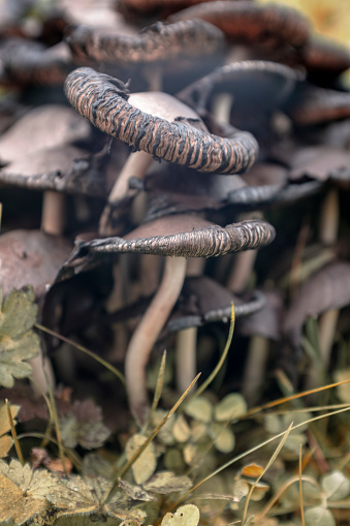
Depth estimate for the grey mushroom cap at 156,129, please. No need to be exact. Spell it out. Twenty-five centimetres.
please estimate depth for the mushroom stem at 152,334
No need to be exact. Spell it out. Thirty-one centimetres.
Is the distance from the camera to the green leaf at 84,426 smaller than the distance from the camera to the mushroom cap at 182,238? No.
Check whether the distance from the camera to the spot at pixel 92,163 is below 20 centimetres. No.
